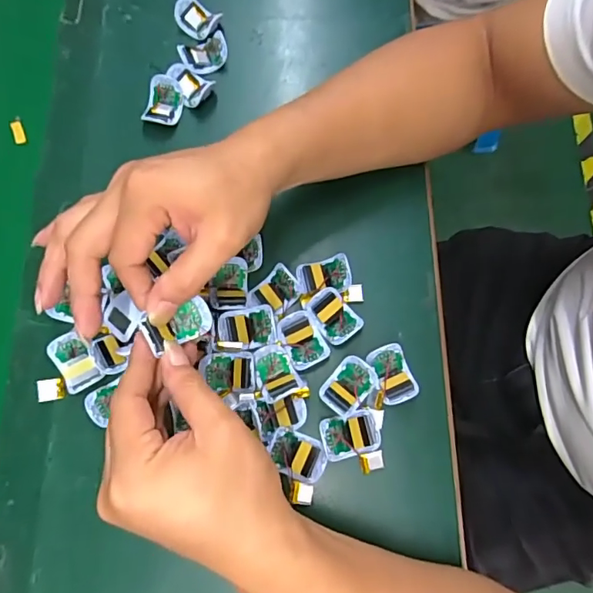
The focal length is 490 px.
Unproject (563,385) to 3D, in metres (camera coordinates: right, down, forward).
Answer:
(0.225, 0.075, 0.406)

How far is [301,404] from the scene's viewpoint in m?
0.367

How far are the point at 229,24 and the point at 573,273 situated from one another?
0.394 meters

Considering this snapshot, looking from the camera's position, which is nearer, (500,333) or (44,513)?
(44,513)

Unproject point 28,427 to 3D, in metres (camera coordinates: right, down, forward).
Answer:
(-0.194, 0.094, 0.366)

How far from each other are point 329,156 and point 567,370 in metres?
0.264

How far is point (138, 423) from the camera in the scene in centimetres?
25.9

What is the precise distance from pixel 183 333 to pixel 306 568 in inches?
5.98

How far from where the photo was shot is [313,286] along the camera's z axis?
38.7cm

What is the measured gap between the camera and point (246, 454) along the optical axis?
0.874ft

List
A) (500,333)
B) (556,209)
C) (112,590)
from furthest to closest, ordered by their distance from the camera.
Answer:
(556,209) → (500,333) → (112,590)

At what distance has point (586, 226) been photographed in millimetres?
1155

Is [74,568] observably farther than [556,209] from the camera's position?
No

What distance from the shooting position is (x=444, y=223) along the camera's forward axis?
1.175 metres

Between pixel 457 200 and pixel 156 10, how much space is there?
860 millimetres

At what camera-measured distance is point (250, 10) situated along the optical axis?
0.473 metres

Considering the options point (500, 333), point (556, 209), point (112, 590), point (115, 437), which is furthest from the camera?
point (556, 209)

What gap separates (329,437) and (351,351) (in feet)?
0.223

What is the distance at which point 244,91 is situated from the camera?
0.457m

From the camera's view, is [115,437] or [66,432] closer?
[115,437]

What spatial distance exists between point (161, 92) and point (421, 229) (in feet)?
0.849

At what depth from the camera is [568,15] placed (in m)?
0.305

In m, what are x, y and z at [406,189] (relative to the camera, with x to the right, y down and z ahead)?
(0.094, -0.092, 0.415)
